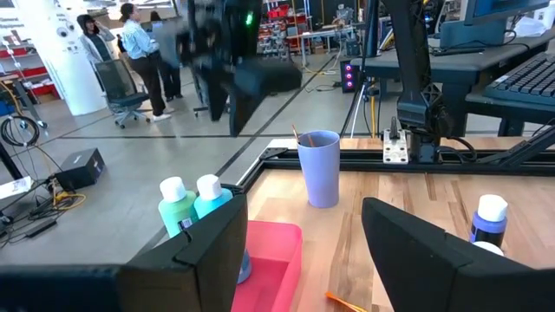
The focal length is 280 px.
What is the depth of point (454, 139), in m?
0.639
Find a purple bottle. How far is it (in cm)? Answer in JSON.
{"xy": [490, 216], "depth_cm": 32.9}
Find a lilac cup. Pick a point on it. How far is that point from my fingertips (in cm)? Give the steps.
Where the fingertips would meet: at (306, 207), depth: about 11.0 cm
Lilac cup: at (318, 157), depth: about 47.7 cm
Ahead = object depth - fingertip depth = 47.7 - 11.0 = 36.7 cm
Right of the fingertips: about 5.5 cm
Down from the fingertips: about -2.1 cm
Straight-line distance = sqrt(ahead^2 + right^2 + down^2) = sqrt(36.7^2 + 5.5^2 + (-2.1)^2) = 37.2 cm
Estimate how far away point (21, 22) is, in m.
4.628
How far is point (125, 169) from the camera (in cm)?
297.1
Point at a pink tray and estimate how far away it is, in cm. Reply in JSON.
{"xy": [264, 294], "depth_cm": 38.1}
